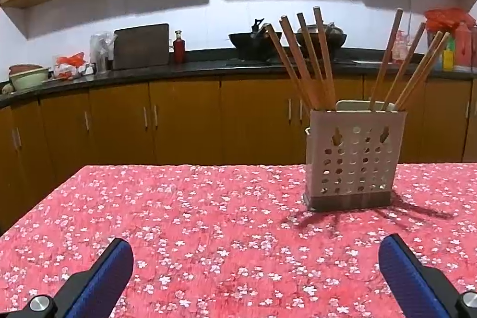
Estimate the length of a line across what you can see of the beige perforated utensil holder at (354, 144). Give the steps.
True size: about 15.6 cm
Edges: (353, 209), (356, 101)
Size in the image = sqrt((356 - 353)^2 + (209 - 101)^2) = 108 px
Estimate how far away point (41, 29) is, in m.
1.78
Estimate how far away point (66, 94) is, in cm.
142.3
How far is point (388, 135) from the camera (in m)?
0.37
